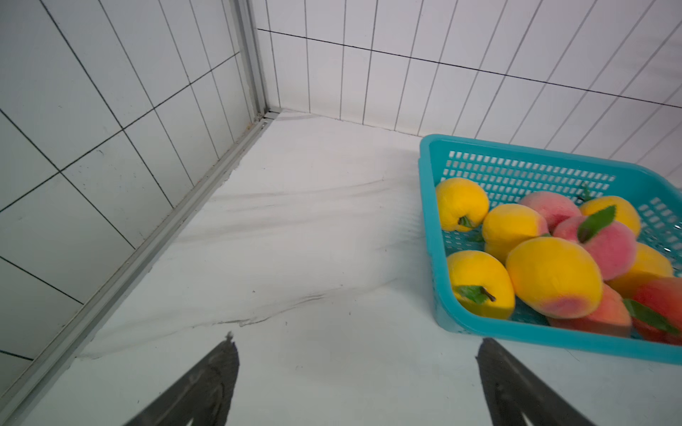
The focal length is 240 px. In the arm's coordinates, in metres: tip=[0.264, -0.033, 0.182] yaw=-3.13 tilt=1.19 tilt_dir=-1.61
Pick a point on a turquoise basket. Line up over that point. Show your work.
Turquoise basket: pixel (512, 170)
Where the gripper would land: (328, 398)
Error right in the image ≈ 0.255 m
Error up in the image ≈ 0.253 m
Image right, in the arm's axes = (cos(yaw), sin(yaw)) = (cos(-3.13), sin(-3.13)) = (-1.000, -0.012)
Image up, in the arm's axes = (-sin(yaw), cos(yaw)) = (0.012, -1.000)
Move = error right · image right + error up · image up = 0.255 · (-1.000, -0.012) + 0.253 · (0.012, -1.000) = (-0.252, -0.256) m
Target = tip + move = (0.264, -0.033) + (-0.252, -0.256) = (0.012, -0.289) m
Length of the move = √((-0.252)² + (-0.256)²) = 0.359 m
Lined up already (within 0.02 m)? 0.359 ≥ 0.02, so no
